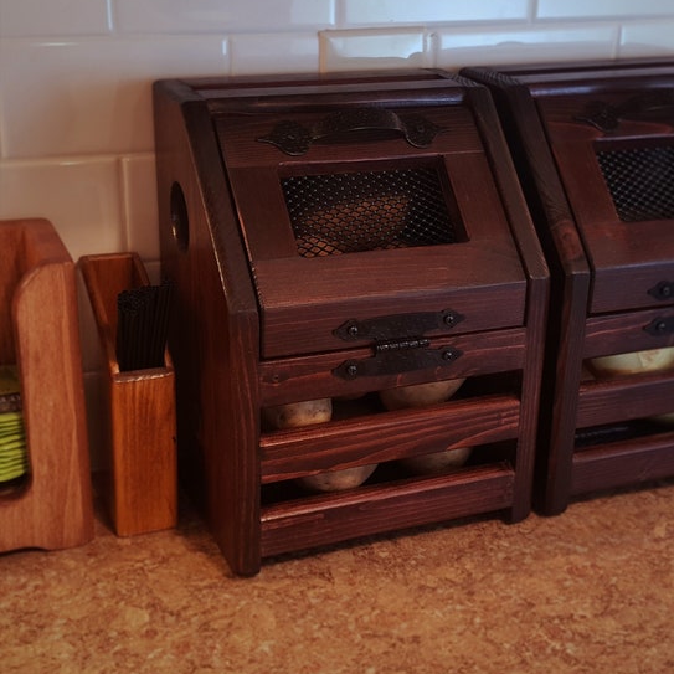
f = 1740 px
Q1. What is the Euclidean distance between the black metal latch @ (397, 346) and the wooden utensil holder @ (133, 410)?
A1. 0.21 m

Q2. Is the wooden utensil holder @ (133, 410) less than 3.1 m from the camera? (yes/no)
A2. yes

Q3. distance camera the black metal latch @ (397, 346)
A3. 1.27 m

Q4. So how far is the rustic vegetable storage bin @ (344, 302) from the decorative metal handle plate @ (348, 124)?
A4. 0.14 m

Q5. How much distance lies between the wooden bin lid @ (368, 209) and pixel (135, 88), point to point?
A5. 0.22 m

